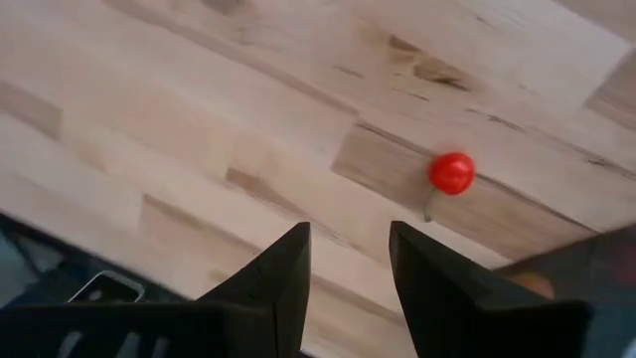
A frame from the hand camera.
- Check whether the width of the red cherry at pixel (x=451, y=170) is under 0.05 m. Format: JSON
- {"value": true}
